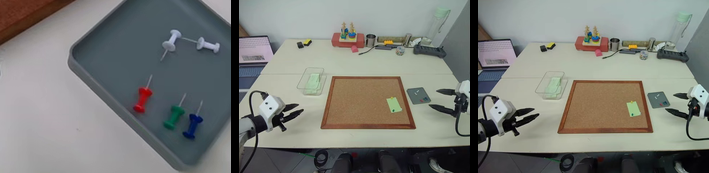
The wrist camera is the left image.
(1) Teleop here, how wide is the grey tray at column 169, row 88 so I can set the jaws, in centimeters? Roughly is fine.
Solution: 9 cm
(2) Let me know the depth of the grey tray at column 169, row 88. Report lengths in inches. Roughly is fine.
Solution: 8 in
